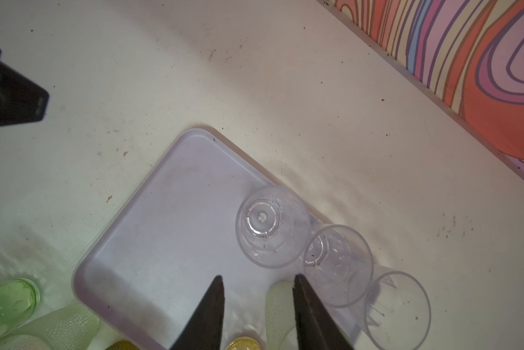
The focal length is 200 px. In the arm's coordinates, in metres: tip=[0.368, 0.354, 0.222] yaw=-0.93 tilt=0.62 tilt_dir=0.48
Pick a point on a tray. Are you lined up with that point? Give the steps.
Tray: at (143, 275)
Where the gripper would land, going straight down: (238, 231)
Gap right in the picture ≈ -0.131 m
Gap up in the picture ≈ -0.052 m
Picture right, in the arm's axes = (cos(yaw), sin(yaw)) = (cos(-0.93), sin(-0.93)) = (0.598, -0.802)
Picture up, in the arm's axes = (-sin(yaw), cos(yaw)) = (0.802, 0.598)
Move = gap right * picture right + gap up * picture up = -0.131 * (0.598, -0.802) + (-0.052) * (0.802, 0.598) = (-0.120, 0.074) m
Target = tip + move = (0.368, 0.354) + (-0.120, 0.074) = (0.248, 0.428) m
Length of the move = sqrt((-0.120)^2 + 0.074^2) = 0.141 m
Lined up (within 0.02 m)? 0.141 >= 0.02, so no
